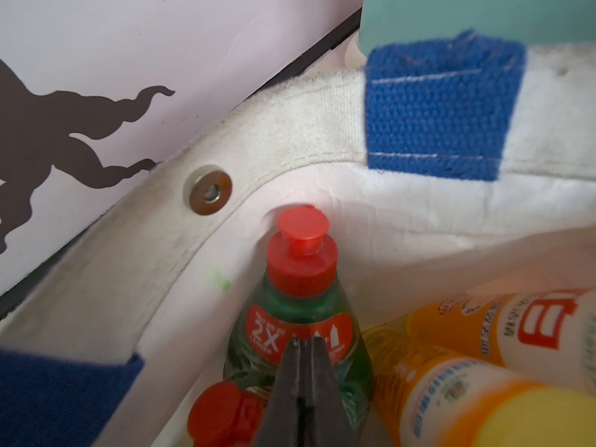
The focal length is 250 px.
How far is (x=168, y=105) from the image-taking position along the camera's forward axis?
0.929 ft

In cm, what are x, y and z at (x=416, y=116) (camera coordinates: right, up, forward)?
(3.7, 3.2, 7.7)

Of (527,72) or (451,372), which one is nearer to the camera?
(527,72)

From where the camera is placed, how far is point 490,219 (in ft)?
0.289

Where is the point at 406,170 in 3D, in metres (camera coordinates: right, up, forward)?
(0.039, 0.018, 0.089)

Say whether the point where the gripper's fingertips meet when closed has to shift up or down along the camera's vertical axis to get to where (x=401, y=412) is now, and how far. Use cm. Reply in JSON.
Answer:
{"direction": "down", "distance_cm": 1.9}

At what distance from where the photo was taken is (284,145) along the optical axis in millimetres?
87

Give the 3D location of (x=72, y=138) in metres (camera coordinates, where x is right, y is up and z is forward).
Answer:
(-0.218, 0.077, 0.241)

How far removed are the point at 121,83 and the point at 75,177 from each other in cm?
10.8

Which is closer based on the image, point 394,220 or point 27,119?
point 394,220

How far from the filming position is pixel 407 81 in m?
0.073

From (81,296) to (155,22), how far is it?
26.2 cm

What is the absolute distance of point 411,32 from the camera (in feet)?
0.756

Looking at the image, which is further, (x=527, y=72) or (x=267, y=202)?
(x=267, y=202)

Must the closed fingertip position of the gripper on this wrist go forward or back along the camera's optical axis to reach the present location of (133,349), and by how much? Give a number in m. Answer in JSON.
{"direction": "back", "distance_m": 0.022}

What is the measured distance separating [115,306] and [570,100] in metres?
0.130

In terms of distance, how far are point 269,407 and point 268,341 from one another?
3.8cm

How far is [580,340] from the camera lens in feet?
0.260

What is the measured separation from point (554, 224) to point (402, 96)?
63 millimetres

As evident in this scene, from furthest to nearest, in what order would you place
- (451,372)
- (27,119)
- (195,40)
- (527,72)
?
1. (195,40)
2. (27,119)
3. (451,372)
4. (527,72)

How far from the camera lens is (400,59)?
0.237 ft

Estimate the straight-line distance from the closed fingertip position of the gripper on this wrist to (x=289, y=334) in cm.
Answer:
0.9

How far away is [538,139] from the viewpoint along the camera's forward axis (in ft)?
0.226

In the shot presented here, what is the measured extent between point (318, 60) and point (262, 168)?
1.026 feet

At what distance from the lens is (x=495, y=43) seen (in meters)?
0.063

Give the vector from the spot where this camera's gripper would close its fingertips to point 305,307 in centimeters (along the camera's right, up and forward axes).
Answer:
(0.2, 1.5, 0.6)

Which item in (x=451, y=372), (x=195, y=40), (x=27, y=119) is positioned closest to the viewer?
(x=451, y=372)
